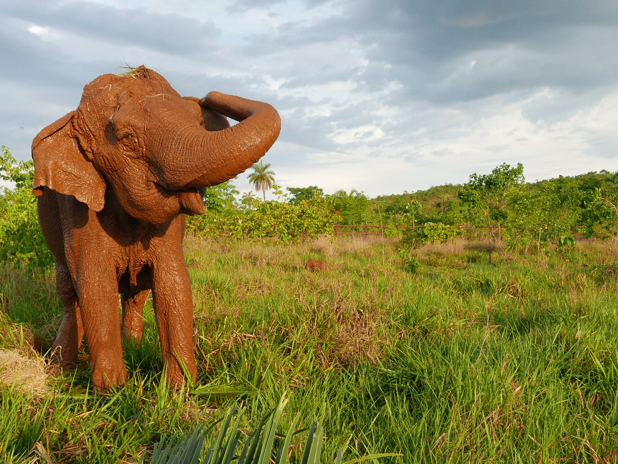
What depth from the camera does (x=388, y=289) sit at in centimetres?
637

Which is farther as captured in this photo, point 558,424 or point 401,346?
point 401,346

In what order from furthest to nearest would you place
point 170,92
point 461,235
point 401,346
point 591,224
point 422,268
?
point 461,235, point 591,224, point 422,268, point 401,346, point 170,92

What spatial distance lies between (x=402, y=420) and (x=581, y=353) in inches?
68.8

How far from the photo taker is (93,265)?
11.9 ft

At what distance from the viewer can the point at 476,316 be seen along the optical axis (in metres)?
5.27

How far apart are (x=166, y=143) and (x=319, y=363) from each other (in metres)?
2.07

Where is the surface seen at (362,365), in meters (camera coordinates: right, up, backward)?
(0.41, -1.03, -3.92)

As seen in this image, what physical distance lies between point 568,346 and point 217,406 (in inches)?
113

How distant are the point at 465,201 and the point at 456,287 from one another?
7.70 meters

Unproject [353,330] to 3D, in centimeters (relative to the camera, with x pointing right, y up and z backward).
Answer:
(39, -84, -438)

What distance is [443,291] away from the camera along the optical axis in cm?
712

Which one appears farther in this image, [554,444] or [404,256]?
[404,256]

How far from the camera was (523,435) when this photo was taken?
289 cm

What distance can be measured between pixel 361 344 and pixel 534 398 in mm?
1387

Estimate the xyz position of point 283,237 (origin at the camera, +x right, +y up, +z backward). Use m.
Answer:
(-0.65, -0.13, -13.21)

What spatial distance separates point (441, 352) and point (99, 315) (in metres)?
2.53

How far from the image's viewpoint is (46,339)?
4922 millimetres

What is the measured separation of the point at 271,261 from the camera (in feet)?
32.8

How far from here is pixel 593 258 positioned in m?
10.7

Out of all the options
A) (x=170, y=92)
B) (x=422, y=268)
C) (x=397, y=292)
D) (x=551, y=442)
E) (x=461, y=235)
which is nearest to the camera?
(x=551, y=442)

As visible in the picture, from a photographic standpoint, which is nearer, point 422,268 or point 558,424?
point 558,424

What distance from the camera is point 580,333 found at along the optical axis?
409cm
